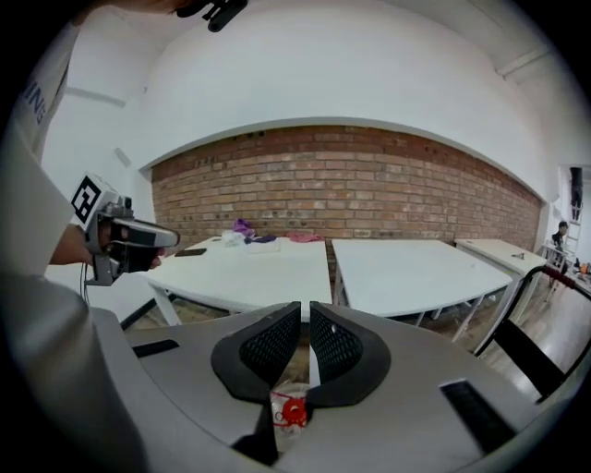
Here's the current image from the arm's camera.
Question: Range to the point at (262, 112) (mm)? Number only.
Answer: 580

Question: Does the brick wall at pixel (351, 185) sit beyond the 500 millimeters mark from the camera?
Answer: yep

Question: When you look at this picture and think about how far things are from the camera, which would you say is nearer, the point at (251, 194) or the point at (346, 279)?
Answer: point at (346, 279)

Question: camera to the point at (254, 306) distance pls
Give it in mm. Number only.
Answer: 314

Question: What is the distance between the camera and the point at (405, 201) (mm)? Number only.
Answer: 739

